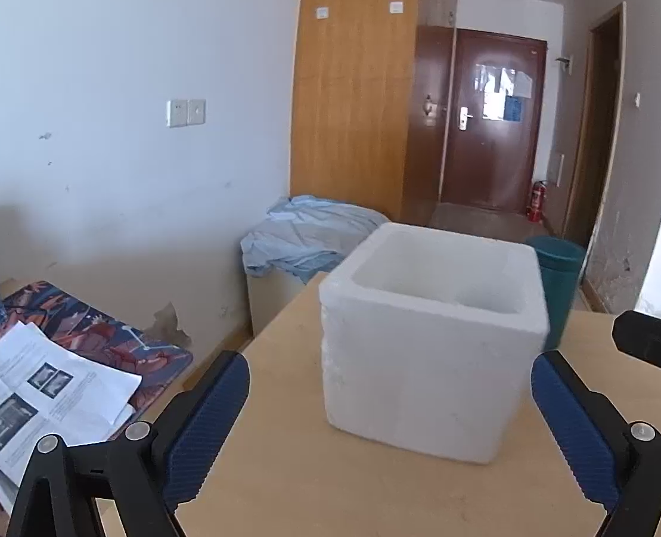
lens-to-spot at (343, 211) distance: 171.6 centimetres
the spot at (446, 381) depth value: 26.5 centimetres
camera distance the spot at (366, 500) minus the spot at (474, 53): -299.3 centimetres
